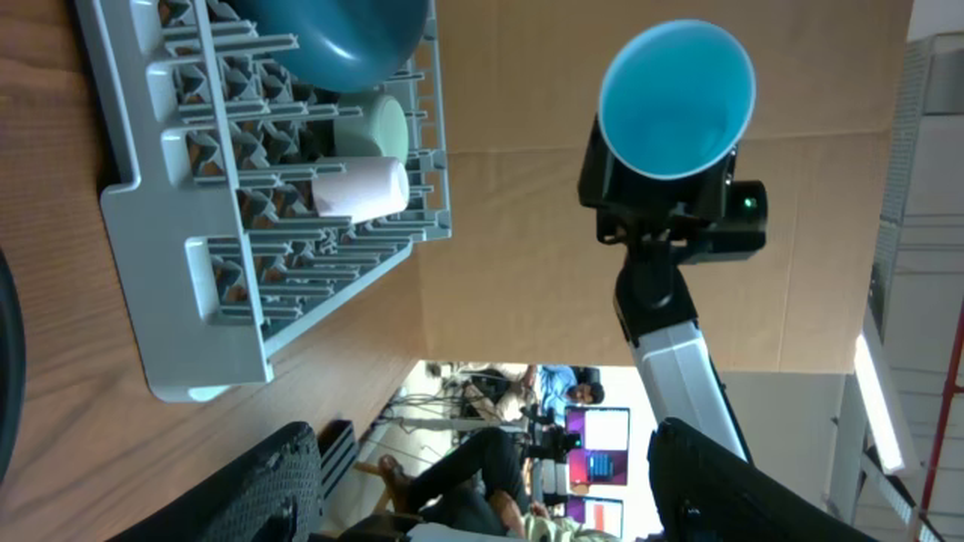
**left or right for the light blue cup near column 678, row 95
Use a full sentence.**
Relative to my fingers, the light blue cup near column 678, row 95 is on my right.

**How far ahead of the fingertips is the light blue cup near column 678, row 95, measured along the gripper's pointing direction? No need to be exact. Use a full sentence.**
Along the tool axis, the light blue cup near column 678, row 95 sits beyond the tool tip by 22cm.

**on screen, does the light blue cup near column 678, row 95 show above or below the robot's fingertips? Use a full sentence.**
The light blue cup near column 678, row 95 appears above the robot's fingertips in the camera image.

